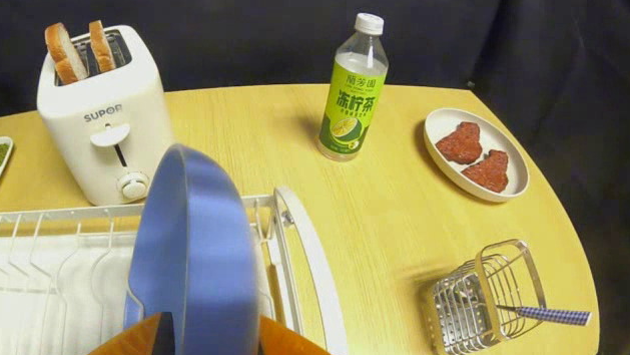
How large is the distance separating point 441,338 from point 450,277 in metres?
0.072

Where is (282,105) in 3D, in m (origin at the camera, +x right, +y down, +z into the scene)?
(-0.047, -0.130, 0.511)

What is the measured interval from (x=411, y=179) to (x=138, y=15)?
0.508 meters

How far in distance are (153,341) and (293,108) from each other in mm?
453

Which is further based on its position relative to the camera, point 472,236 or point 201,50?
point 201,50

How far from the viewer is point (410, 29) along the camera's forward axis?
2.154ft

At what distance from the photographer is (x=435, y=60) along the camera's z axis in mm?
762

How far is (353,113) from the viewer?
380 mm

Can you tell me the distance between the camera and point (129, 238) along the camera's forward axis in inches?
11.20

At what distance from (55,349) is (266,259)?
0.233 metres

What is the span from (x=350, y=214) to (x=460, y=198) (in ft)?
0.603

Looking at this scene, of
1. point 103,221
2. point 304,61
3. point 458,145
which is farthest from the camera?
point 304,61

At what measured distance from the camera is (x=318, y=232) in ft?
1.177

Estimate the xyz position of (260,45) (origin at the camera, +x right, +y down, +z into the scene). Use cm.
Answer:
(-8.4, -28.0, 55.9)

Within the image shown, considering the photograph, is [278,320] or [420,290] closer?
[278,320]

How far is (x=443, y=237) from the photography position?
39.0 cm

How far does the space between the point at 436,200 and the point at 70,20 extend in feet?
2.092

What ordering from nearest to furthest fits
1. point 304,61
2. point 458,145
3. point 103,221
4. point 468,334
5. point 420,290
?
point 468,334
point 103,221
point 420,290
point 458,145
point 304,61

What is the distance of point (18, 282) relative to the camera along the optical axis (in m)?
0.215

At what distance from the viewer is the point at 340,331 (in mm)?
153

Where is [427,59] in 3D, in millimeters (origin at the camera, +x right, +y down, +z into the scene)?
(304, -329, 748)

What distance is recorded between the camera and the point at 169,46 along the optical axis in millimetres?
487
